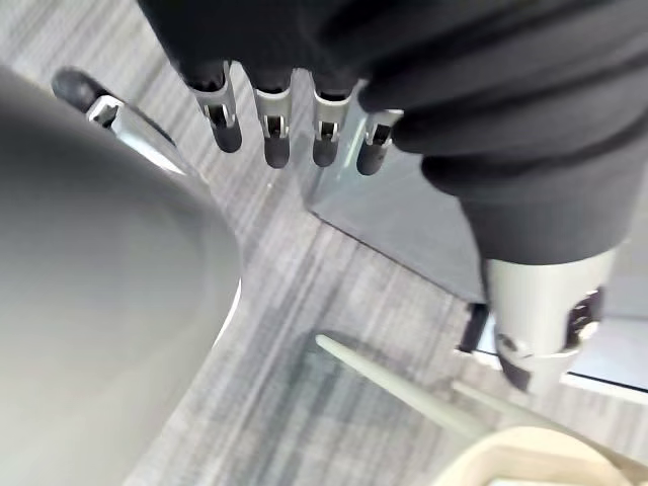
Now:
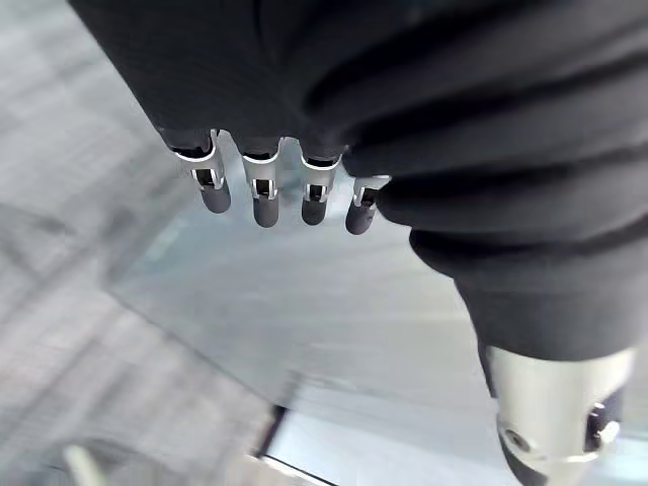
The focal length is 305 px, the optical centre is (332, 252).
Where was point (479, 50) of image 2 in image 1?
on the gripper
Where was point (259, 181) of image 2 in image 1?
moved
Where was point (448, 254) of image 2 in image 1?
on the gripper
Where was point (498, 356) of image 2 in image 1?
on the gripper
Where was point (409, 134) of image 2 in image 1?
on the gripper
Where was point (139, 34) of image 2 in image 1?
on the gripper
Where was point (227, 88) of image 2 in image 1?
on the gripper
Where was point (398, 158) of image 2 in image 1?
on the gripper
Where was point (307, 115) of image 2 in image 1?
on the gripper
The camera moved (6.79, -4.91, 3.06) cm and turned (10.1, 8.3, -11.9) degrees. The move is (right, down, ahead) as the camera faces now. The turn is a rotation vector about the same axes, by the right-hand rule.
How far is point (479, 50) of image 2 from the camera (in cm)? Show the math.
Same point in image 1: it moves with the camera, so can't triangulate
Depth ≈ 5.0 cm
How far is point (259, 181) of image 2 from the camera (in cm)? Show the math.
Same point in image 1: it moved, so can't triangulate
Depth ≈ 17.2 cm
